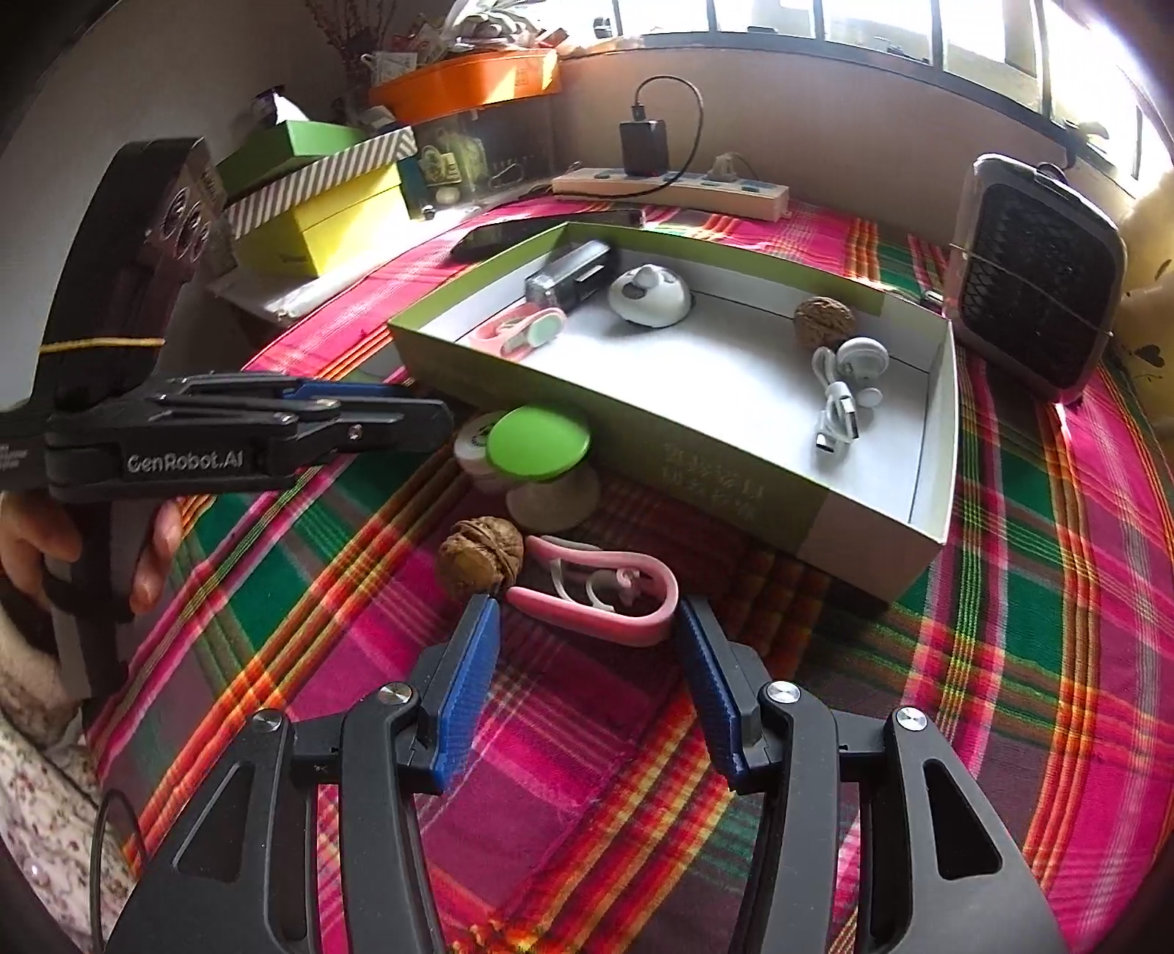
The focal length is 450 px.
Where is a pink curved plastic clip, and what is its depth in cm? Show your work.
Location: (633, 574)
Edges: (583, 633), (604, 550)
Apparent size = √((604 - 583)² + (633 - 550)²) = 86 px
Real size ≈ 2.3 cm
Depth = focal length · real size / apparent size = 450 · 2.3 / 86 = 12.0 cm
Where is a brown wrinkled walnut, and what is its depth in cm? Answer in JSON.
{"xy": [478, 558], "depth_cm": 11.9}
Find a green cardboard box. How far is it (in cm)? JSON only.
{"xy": [706, 409], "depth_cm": 17.9}
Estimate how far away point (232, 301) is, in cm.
49.2
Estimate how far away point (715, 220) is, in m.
0.339
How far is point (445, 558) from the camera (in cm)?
12.3
